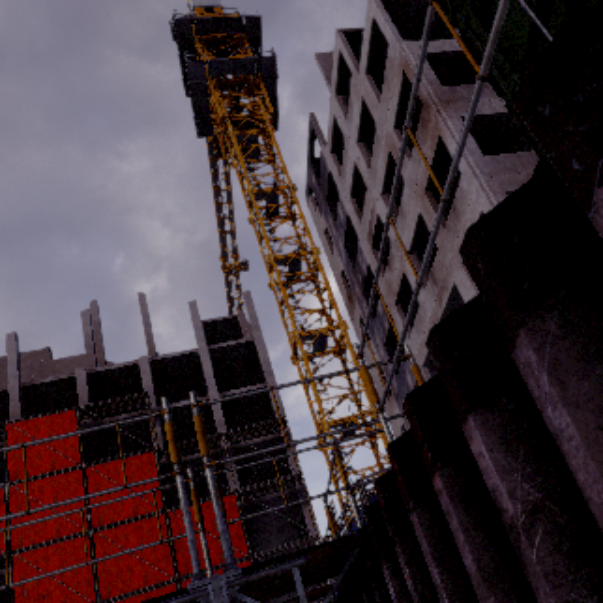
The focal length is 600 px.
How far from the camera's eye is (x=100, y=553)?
33.9 metres

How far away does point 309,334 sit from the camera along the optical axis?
97.6ft

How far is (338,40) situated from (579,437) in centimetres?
3460

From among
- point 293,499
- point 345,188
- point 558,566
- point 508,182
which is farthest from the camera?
point 293,499

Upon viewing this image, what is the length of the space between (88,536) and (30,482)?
15.0 ft

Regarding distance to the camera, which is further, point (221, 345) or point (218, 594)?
point (221, 345)

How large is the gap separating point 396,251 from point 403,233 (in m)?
1.68

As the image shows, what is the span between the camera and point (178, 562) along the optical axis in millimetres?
33561

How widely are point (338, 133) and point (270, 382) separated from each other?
17.3m

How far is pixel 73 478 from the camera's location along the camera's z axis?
36.5 m

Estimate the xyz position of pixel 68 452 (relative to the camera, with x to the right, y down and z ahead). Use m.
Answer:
(-13.45, 9.05, 37.46)

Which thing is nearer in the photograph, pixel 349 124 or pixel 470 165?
pixel 470 165

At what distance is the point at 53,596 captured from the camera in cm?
3264

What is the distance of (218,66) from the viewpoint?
132 feet

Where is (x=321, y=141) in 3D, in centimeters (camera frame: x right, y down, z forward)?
(157, -1024, 4010)

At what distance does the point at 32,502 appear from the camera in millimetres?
35644

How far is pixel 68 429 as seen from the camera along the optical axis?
126 ft

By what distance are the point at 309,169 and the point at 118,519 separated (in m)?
26.3

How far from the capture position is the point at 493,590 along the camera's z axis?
6.44ft

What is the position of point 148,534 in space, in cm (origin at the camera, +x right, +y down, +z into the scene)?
(-837, 1320, 3452)

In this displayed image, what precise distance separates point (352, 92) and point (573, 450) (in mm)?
32751

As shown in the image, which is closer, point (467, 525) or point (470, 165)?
point (467, 525)

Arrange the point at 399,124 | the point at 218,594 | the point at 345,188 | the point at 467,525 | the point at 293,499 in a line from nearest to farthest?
the point at 467,525
the point at 218,594
the point at 399,124
the point at 345,188
the point at 293,499
